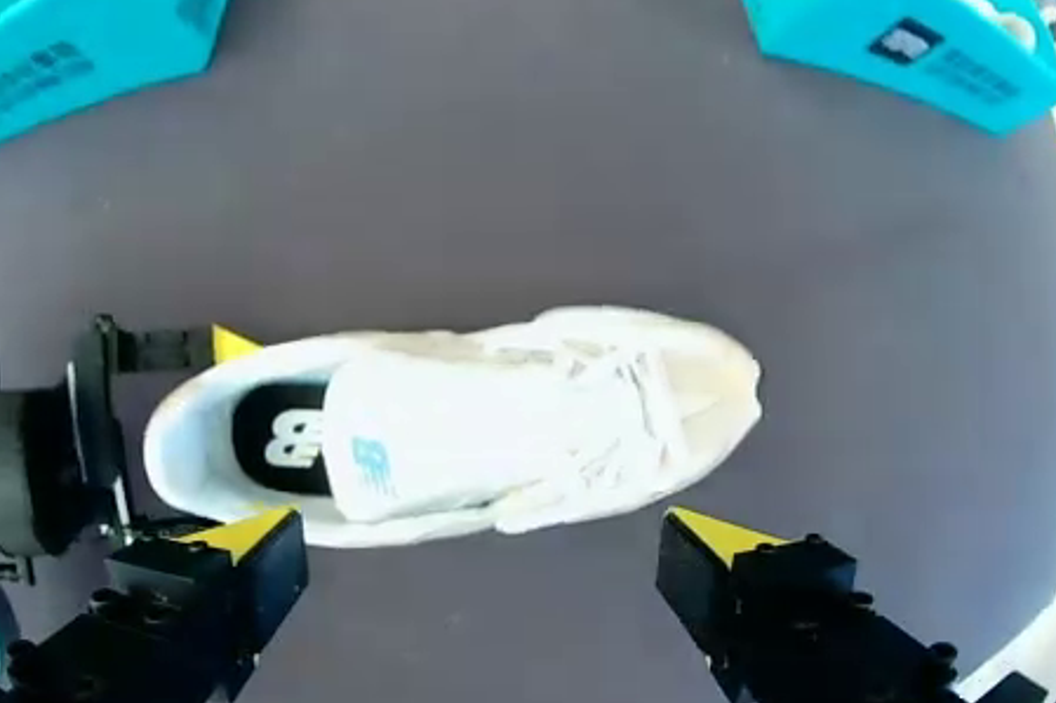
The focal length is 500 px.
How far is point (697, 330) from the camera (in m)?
0.217
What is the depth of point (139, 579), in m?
0.060
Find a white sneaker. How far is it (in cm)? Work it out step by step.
Position in the image: (579, 414)
Endpoints: (441, 332), (465, 533)
Span in pixels = √((465 - 441)² + (533 - 332)²) = 202 px
True span ≈ 8.2 cm
Distance = focal length × true span / span in pixels = 500 × 8.2 / 202 = 20.3 cm
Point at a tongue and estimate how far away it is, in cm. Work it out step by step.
Position in the image: (448, 426)
Endpoints: (324, 442), (561, 405)
Span in pixels = √((561 - 324)² + (442 - 405)²) = 240 px
True span ≈ 9.3 cm
Distance = focal length × true span / span in pixels = 500 × 9.3 / 240 = 19.4 cm
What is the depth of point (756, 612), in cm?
6.3
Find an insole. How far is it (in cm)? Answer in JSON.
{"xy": [276, 422], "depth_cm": 23.1}
